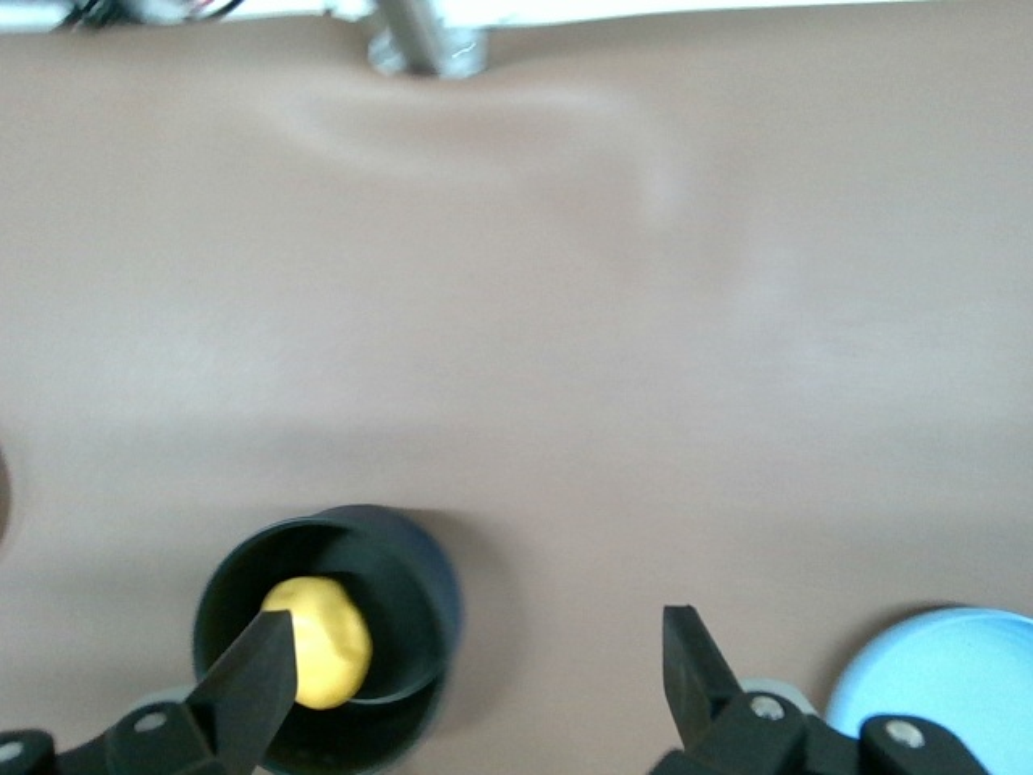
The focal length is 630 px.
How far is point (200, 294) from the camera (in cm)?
50.1
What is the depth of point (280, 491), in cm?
49.2
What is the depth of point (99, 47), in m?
0.51
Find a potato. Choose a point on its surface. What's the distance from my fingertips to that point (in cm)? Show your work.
Where the fingertips would meet: at (479, 617), depth ~ 16.4 cm
Potato: at (323, 638), depth ~ 43.8 cm
Ahead = object depth - fingertip depth = 43.8 - 16.4 = 27.4 cm
Right of the fingertips ~ -12.8 cm
Down from the fingertips ~ 11.6 cm
Distance = sqrt(ahead**2 + right**2 + down**2) = sqrt(27.4**2 + (-12.8)**2 + 11.6**2) = 32.4 cm
